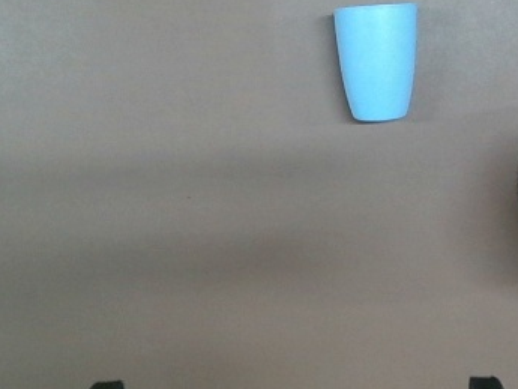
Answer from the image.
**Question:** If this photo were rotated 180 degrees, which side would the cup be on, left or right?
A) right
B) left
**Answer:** B)

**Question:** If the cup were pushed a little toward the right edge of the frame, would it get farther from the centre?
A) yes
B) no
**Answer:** A)

